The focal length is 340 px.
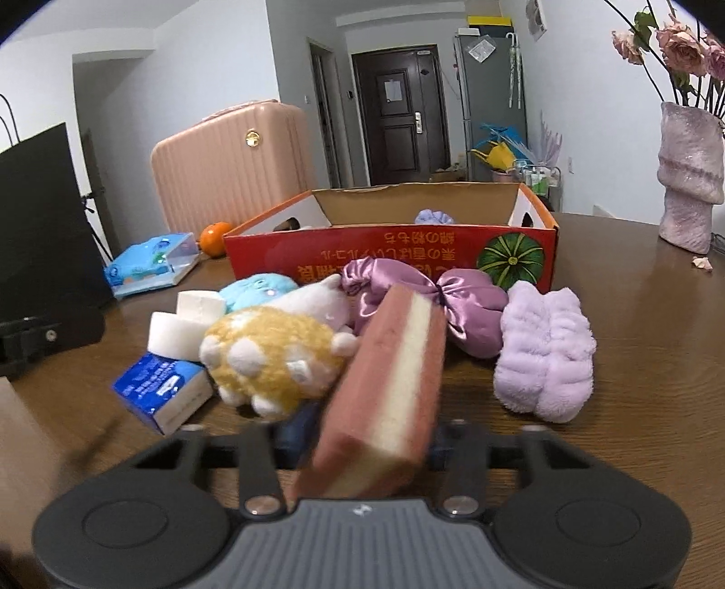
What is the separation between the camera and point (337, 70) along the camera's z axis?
3.282 m

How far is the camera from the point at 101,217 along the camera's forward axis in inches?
127.32

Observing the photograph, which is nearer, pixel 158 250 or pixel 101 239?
pixel 158 250

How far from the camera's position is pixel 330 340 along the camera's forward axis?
0.548 feet

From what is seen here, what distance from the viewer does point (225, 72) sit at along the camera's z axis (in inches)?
84.24

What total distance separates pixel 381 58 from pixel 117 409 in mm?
4997

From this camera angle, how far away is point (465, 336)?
0.678 feet

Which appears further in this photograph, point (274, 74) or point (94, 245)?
point (274, 74)

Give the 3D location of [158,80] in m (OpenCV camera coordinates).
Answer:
(-2.066, -2.482, 2.229)

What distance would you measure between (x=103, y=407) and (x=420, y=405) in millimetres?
280

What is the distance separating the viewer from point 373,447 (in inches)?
3.48

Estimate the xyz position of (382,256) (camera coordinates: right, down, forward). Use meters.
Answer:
(0.017, -0.062, 0.291)

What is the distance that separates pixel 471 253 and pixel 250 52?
3026 mm

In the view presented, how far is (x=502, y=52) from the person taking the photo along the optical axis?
6.366ft

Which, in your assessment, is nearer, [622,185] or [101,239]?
[622,185]

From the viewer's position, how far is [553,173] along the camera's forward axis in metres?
1.591

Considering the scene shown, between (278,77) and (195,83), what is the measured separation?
2.840 ft

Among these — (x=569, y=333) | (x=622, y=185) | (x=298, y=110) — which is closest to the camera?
(x=569, y=333)

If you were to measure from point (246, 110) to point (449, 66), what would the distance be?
176.67 inches

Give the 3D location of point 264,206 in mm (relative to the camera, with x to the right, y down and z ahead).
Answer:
(-166, -204, 528)

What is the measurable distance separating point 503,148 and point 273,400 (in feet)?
8.682

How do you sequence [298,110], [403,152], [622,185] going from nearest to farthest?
[298,110] → [622,185] → [403,152]

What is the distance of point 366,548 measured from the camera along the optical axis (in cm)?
4.6
